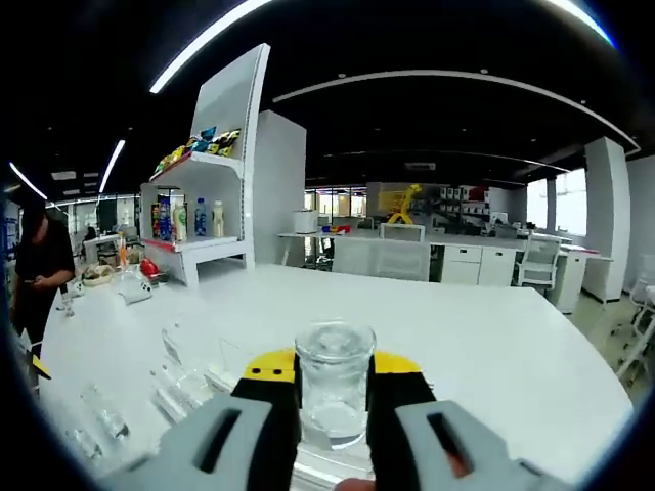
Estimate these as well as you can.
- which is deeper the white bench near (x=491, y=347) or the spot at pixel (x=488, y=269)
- The spot at pixel (x=488, y=269)
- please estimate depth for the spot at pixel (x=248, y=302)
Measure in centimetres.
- 63.7 centimetres
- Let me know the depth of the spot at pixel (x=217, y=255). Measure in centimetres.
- 84.3 centimetres
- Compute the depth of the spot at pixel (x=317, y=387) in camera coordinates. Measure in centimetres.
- 8.6 centimetres
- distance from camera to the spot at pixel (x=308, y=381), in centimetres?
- 8.8 centimetres
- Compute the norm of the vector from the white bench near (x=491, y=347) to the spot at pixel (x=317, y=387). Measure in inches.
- 18.5 inches
